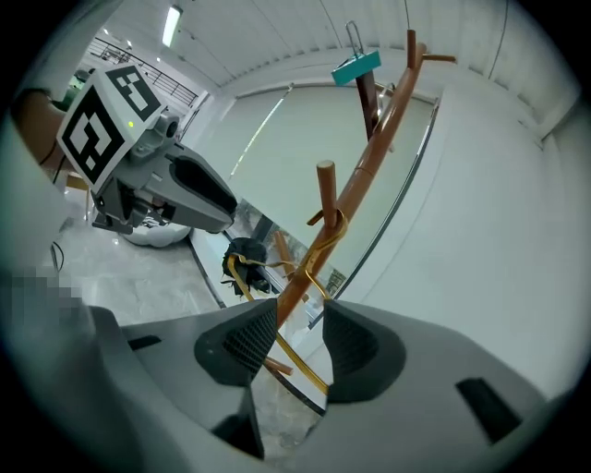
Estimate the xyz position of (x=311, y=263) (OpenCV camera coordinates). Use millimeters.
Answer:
(21, 46, 208)

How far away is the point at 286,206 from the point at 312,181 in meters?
0.294

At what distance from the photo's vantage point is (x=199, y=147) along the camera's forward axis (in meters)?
2.301

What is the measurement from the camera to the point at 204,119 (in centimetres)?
233.1

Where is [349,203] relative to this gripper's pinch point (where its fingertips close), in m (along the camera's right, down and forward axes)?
(0.080, -0.095, 0.083)

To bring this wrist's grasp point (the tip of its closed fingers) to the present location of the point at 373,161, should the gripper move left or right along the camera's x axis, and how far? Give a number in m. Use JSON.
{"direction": "right", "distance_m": 0.117}

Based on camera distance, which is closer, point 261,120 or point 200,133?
point 261,120

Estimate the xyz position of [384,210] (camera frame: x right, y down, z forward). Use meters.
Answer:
(0.551, -0.148, 0.800)

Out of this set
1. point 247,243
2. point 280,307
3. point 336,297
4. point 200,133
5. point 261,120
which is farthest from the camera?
point 200,133

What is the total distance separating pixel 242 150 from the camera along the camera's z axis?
1.585 metres

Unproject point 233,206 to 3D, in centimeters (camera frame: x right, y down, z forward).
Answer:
(-8.2, -3.4, 16.5)

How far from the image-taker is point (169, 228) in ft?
3.930

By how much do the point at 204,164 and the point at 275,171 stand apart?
1228 millimetres

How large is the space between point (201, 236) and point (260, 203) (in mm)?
789

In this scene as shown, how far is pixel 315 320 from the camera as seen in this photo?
0.971 metres

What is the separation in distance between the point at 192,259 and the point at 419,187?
211.3 cm

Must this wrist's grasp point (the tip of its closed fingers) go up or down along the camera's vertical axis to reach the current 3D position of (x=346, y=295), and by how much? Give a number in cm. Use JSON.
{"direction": "down", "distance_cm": 26.1}

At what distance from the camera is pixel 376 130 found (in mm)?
175

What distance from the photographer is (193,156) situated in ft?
0.433

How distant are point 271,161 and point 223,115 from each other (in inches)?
94.40

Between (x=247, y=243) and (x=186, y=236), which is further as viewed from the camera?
(x=186, y=236)

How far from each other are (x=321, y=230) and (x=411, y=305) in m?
0.671

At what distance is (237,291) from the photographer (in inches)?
36.53

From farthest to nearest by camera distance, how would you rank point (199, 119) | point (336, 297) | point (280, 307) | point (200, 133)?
1. point (199, 119)
2. point (200, 133)
3. point (336, 297)
4. point (280, 307)

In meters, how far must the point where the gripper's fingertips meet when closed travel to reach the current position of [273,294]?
1.157

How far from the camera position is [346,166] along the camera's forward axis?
94.2 cm
